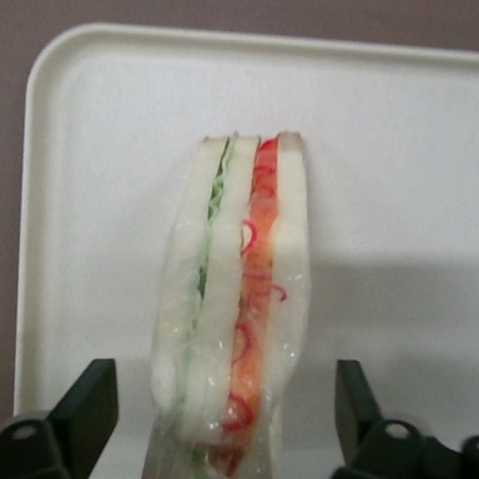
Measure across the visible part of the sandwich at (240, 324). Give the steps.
Physical span ≈ 5.0 cm
Edge pixels: (157, 316), (306, 331)
Span in pixels = √((306 − 157)² + (331 − 316)²) = 150 px
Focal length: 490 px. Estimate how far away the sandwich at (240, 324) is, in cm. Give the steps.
Distance = focal length × physical span ÷ span in pixels = 490 × 5.0 ÷ 150 = 16.3 cm
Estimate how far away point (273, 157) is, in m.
0.216
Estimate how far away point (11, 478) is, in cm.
9.0
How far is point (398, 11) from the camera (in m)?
0.226
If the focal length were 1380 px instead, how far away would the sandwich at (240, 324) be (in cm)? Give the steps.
Distance = focal length × physical span ÷ span in pixels = 1380 × 5.0 ÷ 150 = 46.0 cm
